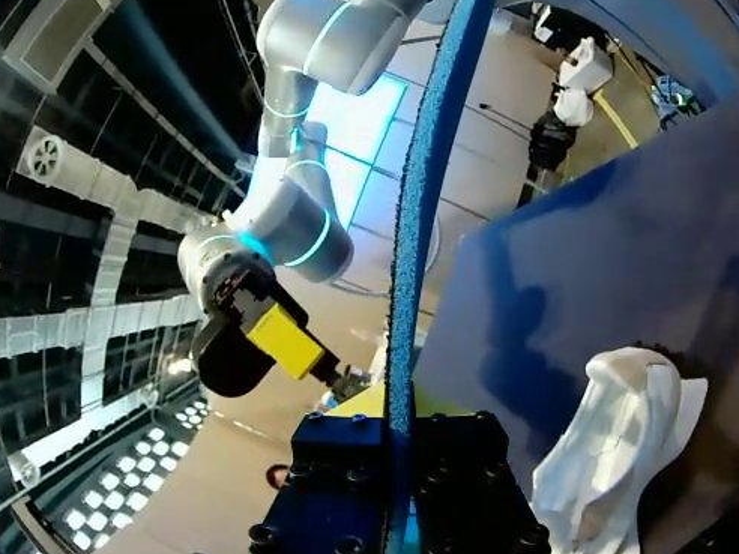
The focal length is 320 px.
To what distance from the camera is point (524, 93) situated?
81.72 inches

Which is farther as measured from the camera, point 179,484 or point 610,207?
point 179,484

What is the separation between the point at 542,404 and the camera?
0.365m

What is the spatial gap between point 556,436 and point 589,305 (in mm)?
178

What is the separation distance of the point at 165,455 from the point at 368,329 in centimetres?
554.0

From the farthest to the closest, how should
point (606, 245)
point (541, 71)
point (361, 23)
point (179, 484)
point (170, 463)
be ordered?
point (170, 463), point (541, 71), point (179, 484), point (606, 245), point (361, 23)

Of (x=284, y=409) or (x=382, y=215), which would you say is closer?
(x=382, y=215)

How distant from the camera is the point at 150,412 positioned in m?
5.292

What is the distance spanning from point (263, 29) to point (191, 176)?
245.33 inches

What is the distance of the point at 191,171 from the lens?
5.235m

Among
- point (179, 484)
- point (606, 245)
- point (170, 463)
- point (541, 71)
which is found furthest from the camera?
point (170, 463)

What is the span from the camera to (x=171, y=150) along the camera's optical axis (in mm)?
4490

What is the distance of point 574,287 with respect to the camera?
0.394m

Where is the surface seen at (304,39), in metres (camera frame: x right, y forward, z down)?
(-0.090, 0.308, -0.290)

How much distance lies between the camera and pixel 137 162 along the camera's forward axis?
387.6 cm

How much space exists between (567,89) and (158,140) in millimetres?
5600

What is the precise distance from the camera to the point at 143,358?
5.275 m

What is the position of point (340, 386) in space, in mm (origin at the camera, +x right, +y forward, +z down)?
(-26, 259, 93)

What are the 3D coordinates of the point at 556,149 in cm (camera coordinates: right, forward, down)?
(133.3, 186.5, -91.8)

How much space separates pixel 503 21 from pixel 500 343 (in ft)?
8.978

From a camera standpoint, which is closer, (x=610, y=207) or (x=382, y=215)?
(x=610, y=207)

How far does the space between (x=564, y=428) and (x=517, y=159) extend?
2.331m

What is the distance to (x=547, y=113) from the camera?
6.317ft
